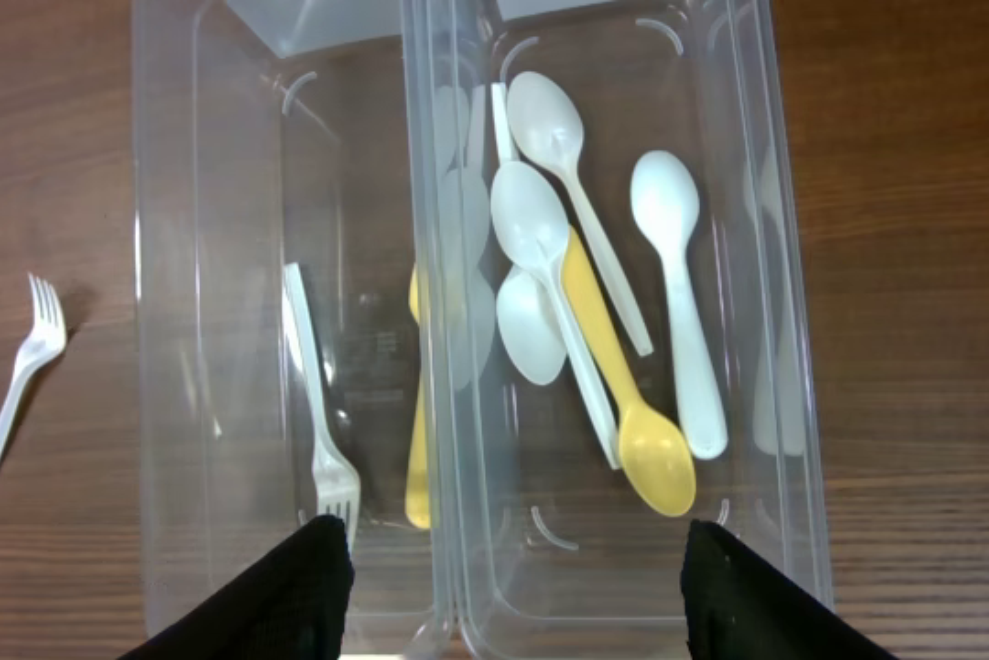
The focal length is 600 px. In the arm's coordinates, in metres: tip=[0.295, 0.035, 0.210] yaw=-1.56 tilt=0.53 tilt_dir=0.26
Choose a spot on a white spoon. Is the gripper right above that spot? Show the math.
White spoon: at (663, 195)
Going straight down, the gripper lands at: (576, 430)
Gap right in the picture ≈ 0.045 m
Gap up in the picture ≈ 0.120 m
Picture right, in the arm's axes = (cos(yaw), sin(yaw)) = (cos(-1.56), sin(-1.56)) = (0.011, -1.000)
Picture up, in the arm's axes = (-sin(yaw), cos(yaw)) = (1.000, 0.011)
Move = gap right × picture right + gap up × picture up = 0.045 × (0.011, -1.000) + 0.120 × (1.000, 0.011) = (0.120, -0.044) m
Goal = tip + move = (0.295, 0.035) + (0.120, -0.044) = (0.415, -0.009) m
Distance to move = √(0.120² + (-0.044)²) = 0.128 m
Lined up (within 0.02 m)? 0.128 ≥ 0.02, so no
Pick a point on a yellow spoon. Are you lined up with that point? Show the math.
Yellow spoon: at (652, 446)
Going straight down, the gripper lands at: (576, 430)
Gap right in the picture ≈ 0.038 m
Gap up in the picture ≈ -0.006 m
Picture right, in the arm's axes = (cos(yaw), sin(yaw)) = (cos(-1.56), sin(-1.56)) = (0.011, -1.000)
Picture up, in the arm's axes = (-sin(yaw), cos(yaw)) = (1.000, 0.011)
Move = gap right × picture right + gap up × picture up = 0.038 × (0.011, -1.000) + (-0.006) × (1.000, 0.011) = (-0.006, -0.038) m
Goal = tip + move = (0.295, 0.035) + (-0.006, -0.038) = (0.289, -0.003) m
Distance to move = √((-0.006)² + (-0.038)²) = 0.038 m
Lined up (within 0.02 m)? 0.038 ≥ 0.02, so no
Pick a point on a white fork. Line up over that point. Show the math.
White fork: at (41, 347)
Going straight down, the gripper lands at: (576, 430)
Gap right in the picture ≈ -0.336 m
Gap up in the picture ≈ 0.044 m
Picture right, in the arm's axes = (cos(yaw), sin(yaw)) = (cos(-1.56), sin(-1.56)) = (0.011, -1.000)
Picture up, in the arm's axes = (-sin(yaw), cos(yaw)) = (1.000, 0.011)
Move = gap right × picture right + gap up × picture up = -0.336 × (0.011, -1.000) + 0.044 × (1.000, 0.011) = (0.040, 0.336) m
Goal = tip + move = (0.295, 0.035) + (0.040, 0.336) = (0.335, 0.371) m
Distance to move = √(0.040² + 0.336²) = 0.338 m
Already lined up (within 0.02 m)? 0.338 ≥ 0.02, so no
